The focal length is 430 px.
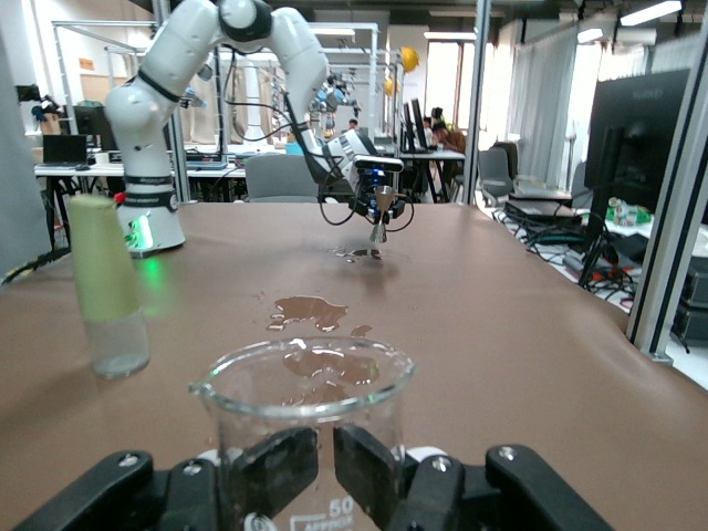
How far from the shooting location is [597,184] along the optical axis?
110.6 centimetres

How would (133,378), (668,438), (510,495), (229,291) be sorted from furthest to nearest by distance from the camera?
(229,291) > (133,378) > (668,438) > (510,495)

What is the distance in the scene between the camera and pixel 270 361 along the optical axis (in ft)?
0.49

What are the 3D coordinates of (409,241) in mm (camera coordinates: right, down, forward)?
(152, -73, 1218)

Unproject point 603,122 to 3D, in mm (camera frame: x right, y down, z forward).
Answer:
(698, -410, 1198)

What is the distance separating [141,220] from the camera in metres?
1.04

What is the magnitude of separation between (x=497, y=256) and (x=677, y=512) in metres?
0.77

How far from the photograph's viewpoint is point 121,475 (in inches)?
3.76

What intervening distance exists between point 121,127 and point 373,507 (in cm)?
106.0

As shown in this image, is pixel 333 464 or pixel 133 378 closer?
pixel 333 464

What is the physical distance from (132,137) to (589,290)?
1055mm

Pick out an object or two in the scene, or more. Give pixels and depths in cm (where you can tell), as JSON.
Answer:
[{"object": "bottle", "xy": [106, 288], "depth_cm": 53.4}, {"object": "beaker", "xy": [301, 382]}]

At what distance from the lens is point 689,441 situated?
0.47 meters

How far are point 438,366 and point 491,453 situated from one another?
519 mm

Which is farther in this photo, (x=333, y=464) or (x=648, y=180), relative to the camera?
(x=648, y=180)

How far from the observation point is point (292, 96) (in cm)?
102.0

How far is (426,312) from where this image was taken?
0.77 m

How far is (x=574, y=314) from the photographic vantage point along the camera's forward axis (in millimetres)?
769
